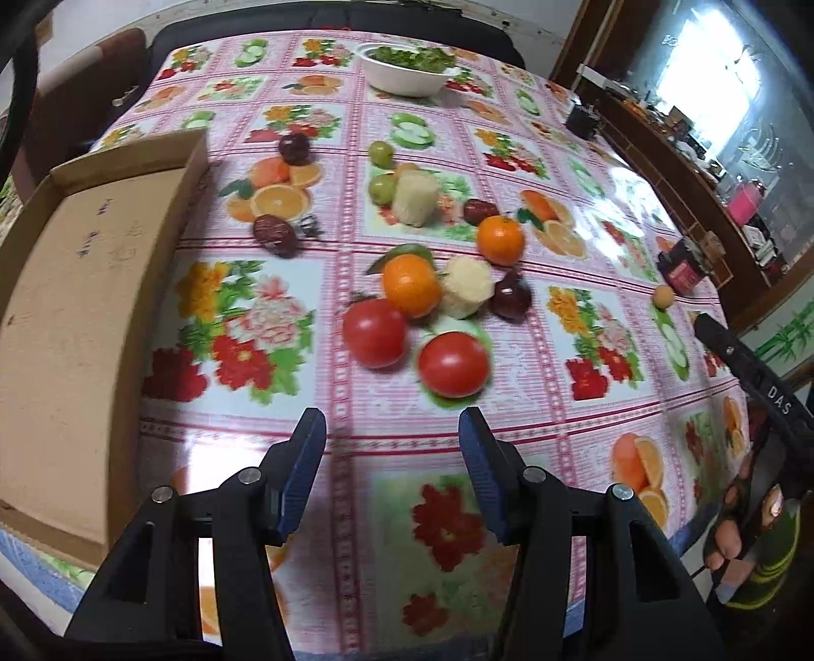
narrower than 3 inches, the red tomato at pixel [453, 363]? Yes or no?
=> Yes.
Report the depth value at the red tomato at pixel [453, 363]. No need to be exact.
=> 5 inches.
